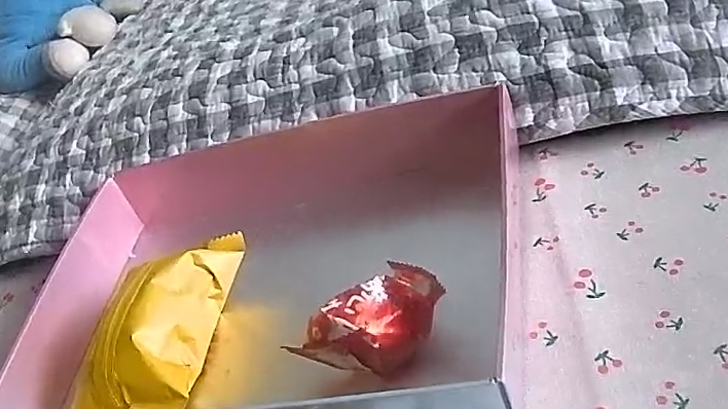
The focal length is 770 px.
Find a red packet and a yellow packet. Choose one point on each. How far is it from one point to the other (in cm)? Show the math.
Red packet: pixel (371, 325), depth ≈ 30.7 cm
Yellow packet: pixel (148, 347), depth ≈ 32.5 cm
Difference in the image plane ≈ 10.1 cm
Depth difference = 32.5 - 30.7 = 1.8 cm
Total distance = sqrt(difference in the image plane^2 + depth difference^2) = sqrt(10.1^2 + 1.8^2) = 10.3 cm
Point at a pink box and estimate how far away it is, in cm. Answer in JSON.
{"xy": [416, 181], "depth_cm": 41.7}
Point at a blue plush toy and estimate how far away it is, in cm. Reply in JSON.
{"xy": [34, 23], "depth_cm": 71.5}
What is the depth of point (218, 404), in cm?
34.4
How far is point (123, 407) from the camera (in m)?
0.320
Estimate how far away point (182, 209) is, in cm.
46.1
